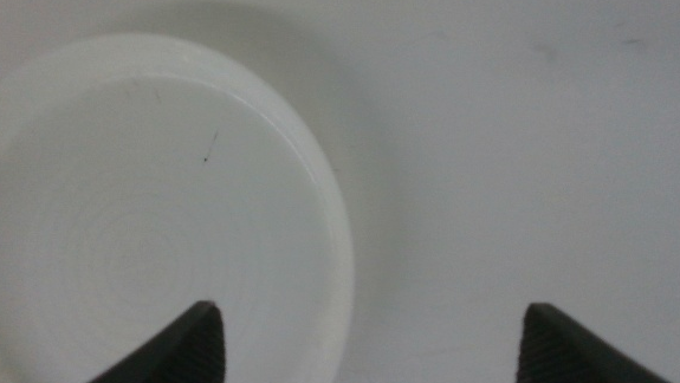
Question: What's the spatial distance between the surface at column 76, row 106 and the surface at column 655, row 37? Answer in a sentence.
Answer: From the surface at column 76, row 106 to the surface at column 655, row 37 it is 0.225 metres.

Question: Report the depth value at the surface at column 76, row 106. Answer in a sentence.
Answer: The depth at the surface at column 76, row 106 is 0.224 metres.

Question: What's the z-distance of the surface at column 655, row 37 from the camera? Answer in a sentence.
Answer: Seen from the camera, the surface at column 655, row 37 lies at a depth of 0.192 metres.

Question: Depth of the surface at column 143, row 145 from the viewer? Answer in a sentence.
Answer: The surface at column 143, row 145 has a depth from the camera of 0.220 metres.

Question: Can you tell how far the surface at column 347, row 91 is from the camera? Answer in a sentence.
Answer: As far as I can tell, the surface at column 347, row 91 is 0.210 metres from the camera.

